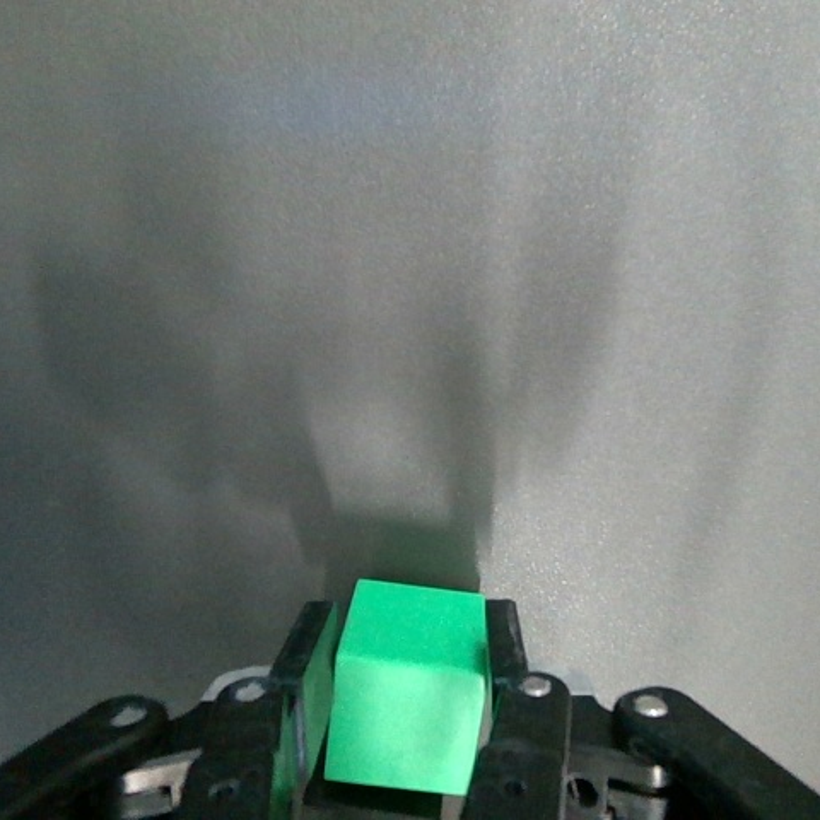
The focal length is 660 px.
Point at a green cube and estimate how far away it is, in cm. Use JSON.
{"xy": [410, 670], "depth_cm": 14.1}
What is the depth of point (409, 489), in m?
0.177
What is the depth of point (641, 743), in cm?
10.3
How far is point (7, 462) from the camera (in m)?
0.175
